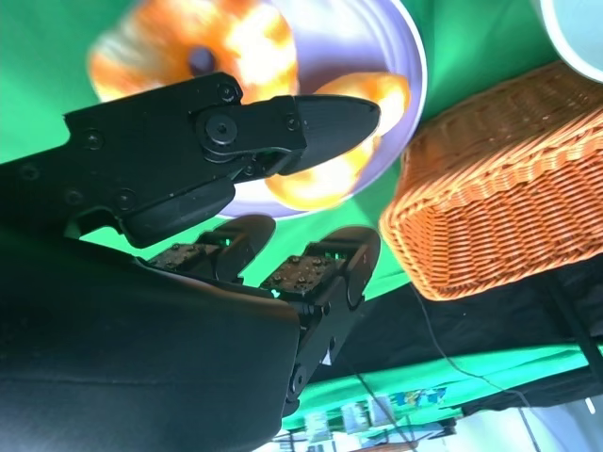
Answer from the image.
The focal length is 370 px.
From where this photo was taken, how far away is the spot at pixel (348,380) in cm? Digits only. 75.0
Distance of the plate located at (357,39) from the lens in cm? Digits only. 21.5
What's farther from the viewpoint: the spot at pixel (266,88) or the spot at pixel (518,171)? spot at pixel (518,171)
What's the distance to the spot at pixel (370,182) from the camera position in cm? Digits only. 29.3
What's the camera's distance to the spot at pixel (534,82) in cm? Digits only. 24.1
As seen in the photo, which lies farther from the camera: the spot at pixel (393,163) or the spot at pixel (469,319)? spot at pixel (469,319)
